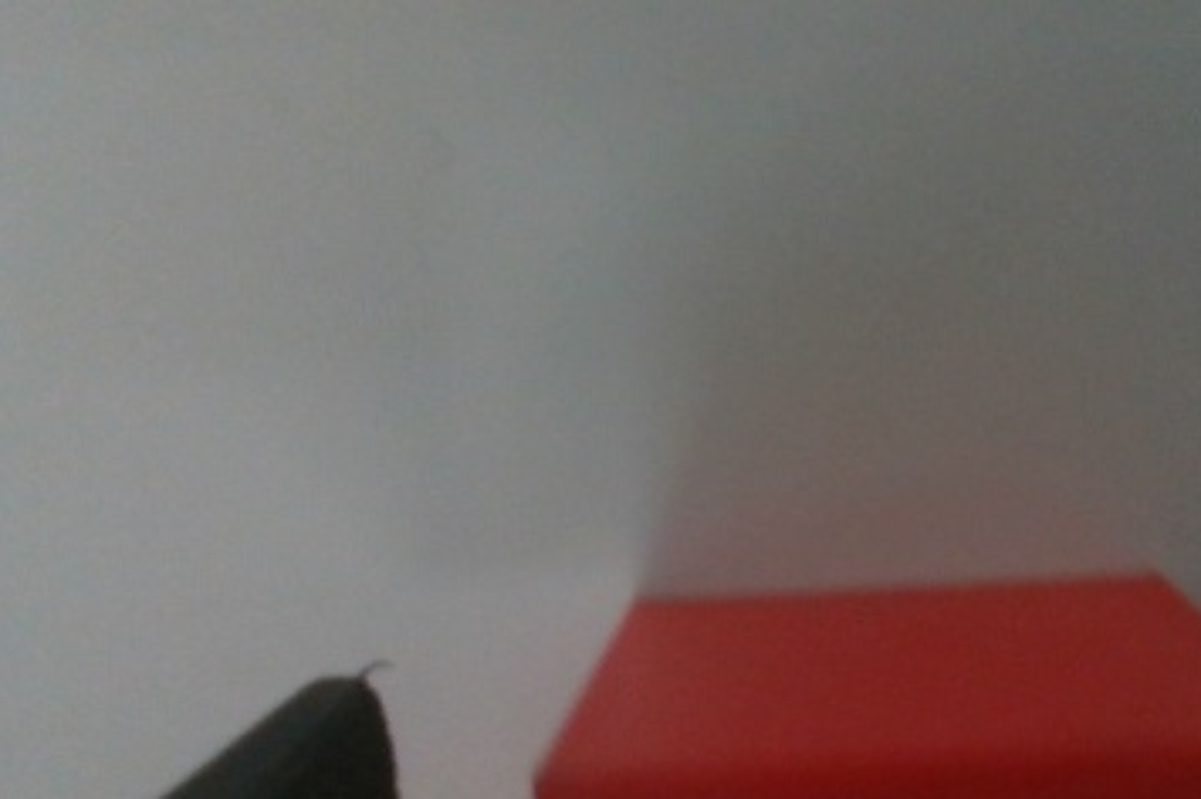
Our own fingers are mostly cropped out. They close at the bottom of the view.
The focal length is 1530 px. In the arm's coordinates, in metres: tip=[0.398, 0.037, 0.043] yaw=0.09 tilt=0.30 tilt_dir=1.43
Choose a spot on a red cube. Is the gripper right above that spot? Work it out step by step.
Red cube: pixel (928, 780)
Where the gripper would land: (858, 792)
Error right in the image: about 0.004 m
Error up in the image: about 0.006 m
Image right, in the arm's axes = (cos(yaw), sin(yaw)) = (cos(0.09), sin(0.09)) = (0.996, 0.090)
Image up, in the arm's axes = (-sin(yaw), cos(yaw)) = (-0.090, 0.996)
Move = error right * image right + error up * image up = 0.004 * (0.996, 0.090) + 0.006 * (-0.090, 0.996) = (0.003, 0.006) m
New position = tip + move = (0.398, 0.037) + (0.003, 0.006) = (0.401, 0.043) m
Length of the move = sqrt(0.003^2 + 0.006^2) = 0.007 m
Lined up (within 0.02 m)? 0.007 < 0.02, so yes
